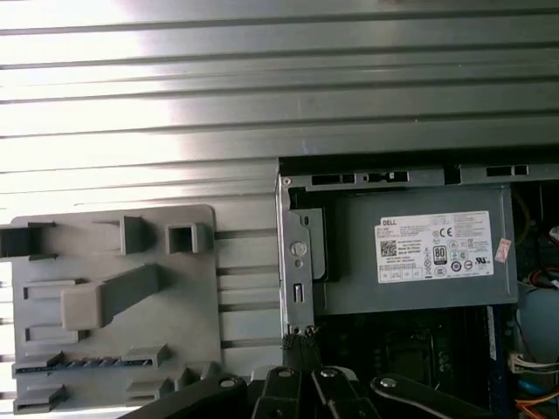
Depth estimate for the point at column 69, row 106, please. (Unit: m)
Roughly 0.379 m.

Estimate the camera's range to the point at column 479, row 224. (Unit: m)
Roughly 0.227 m.

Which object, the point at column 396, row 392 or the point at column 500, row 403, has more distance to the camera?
The point at column 500, row 403.

